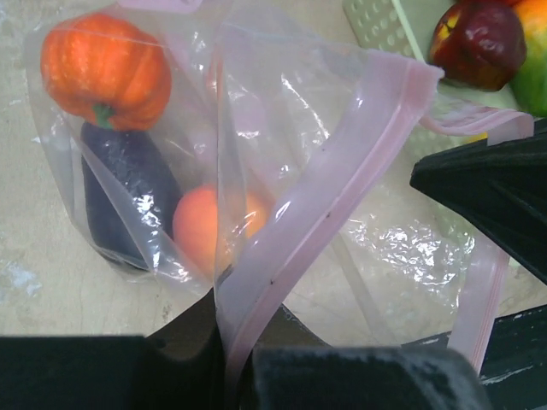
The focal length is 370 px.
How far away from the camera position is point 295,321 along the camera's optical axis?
0.289ft

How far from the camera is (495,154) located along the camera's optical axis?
0.466 ft

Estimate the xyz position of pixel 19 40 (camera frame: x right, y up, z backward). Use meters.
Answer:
(-0.211, 0.137, -0.298)

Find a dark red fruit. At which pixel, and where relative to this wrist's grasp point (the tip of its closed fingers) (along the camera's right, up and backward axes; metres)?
(478, 43), offset (0.187, 0.164, -0.169)

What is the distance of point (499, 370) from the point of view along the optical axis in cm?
41.1

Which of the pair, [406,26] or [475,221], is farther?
[406,26]

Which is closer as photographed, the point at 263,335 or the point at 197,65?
the point at 263,335

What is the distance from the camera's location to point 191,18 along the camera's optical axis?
330mm

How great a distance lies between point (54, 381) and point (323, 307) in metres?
0.359

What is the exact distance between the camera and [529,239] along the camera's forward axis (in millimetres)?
149

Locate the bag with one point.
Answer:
(281, 102)

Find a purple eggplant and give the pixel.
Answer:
(126, 192)

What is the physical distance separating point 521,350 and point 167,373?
50.3cm

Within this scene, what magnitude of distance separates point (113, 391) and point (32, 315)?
1.158 ft

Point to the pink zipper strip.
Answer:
(324, 188)

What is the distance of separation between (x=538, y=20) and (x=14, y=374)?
0.456 m

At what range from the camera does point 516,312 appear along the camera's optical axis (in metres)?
0.422

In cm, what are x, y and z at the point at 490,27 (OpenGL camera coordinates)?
(18.5, 15.1, -31.5)

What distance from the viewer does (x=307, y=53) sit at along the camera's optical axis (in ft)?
1.182

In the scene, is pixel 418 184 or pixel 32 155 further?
pixel 32 155

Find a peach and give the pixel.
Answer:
(202,226)

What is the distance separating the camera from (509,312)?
16.51 inches
